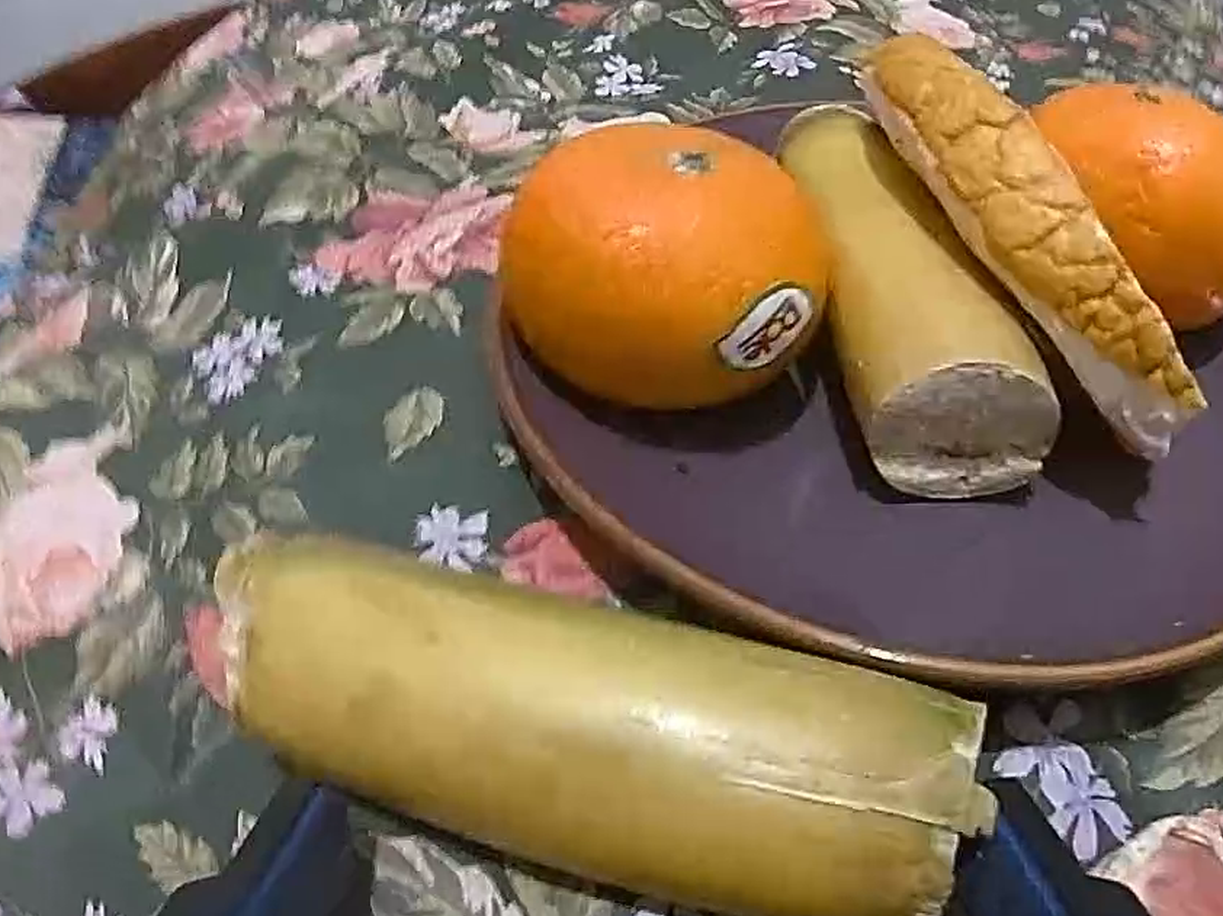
Width-wise, the long cane stick comes in at 1.5in.
